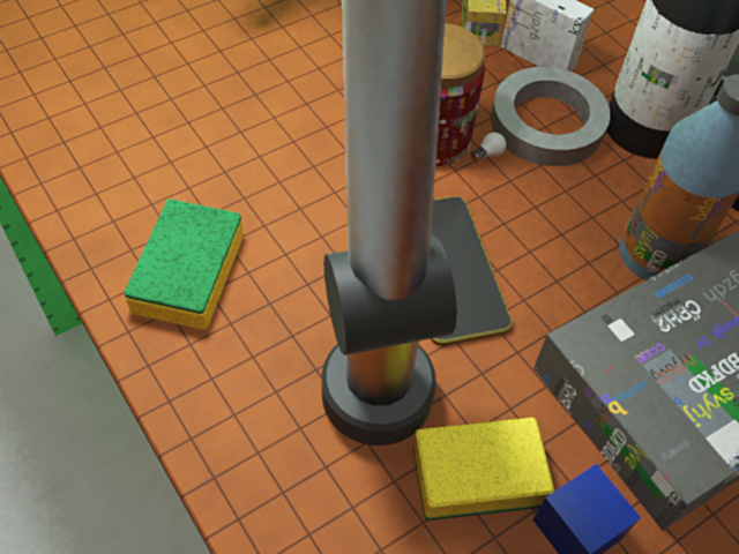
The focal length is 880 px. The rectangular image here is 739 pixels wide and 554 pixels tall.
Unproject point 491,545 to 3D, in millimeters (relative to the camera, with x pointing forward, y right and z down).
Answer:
(650, 90, 197)

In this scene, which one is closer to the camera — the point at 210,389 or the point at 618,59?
the point at 210,389

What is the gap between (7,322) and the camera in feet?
5.28

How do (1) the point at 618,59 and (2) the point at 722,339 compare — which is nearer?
(2) the point at 722,339

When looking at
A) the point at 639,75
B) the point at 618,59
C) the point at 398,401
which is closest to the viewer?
the point at 398,401

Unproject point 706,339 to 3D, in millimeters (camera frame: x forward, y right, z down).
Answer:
(692, 264, 49)

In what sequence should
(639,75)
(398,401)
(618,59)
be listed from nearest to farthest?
(398,401) → (639,75) → (618,59)

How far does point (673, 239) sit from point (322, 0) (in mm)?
485

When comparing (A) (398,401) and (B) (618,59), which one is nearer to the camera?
(A) (398,401)

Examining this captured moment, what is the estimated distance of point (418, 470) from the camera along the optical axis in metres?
0.67

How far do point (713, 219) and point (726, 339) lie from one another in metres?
0.10

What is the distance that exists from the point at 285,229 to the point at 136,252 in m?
0.13

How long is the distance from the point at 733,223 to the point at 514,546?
0.39m

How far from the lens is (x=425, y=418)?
0.69 meters

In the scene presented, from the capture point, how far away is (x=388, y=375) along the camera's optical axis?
631mm

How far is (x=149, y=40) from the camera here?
37.02 inches

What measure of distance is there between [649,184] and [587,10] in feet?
0.79

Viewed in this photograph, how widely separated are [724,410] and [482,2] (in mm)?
496

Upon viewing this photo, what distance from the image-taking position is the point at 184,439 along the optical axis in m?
0.69

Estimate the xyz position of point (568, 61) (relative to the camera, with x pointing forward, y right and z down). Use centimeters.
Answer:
(91.4, 20.6, -22.3)

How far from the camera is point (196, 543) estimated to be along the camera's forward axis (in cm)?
139.8

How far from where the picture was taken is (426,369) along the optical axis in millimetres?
690

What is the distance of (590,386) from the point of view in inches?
26.17
